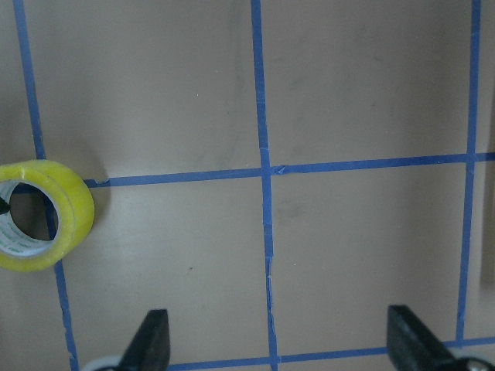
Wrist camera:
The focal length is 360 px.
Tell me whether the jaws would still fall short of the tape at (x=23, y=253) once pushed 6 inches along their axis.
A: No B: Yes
B
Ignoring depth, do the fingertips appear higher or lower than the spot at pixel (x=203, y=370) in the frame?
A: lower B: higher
B
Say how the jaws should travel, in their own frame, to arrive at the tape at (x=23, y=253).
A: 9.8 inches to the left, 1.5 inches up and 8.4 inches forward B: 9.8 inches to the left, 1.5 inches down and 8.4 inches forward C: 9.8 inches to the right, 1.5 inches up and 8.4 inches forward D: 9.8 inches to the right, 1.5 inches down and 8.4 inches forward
B
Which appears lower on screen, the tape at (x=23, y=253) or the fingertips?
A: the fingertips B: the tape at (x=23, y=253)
A
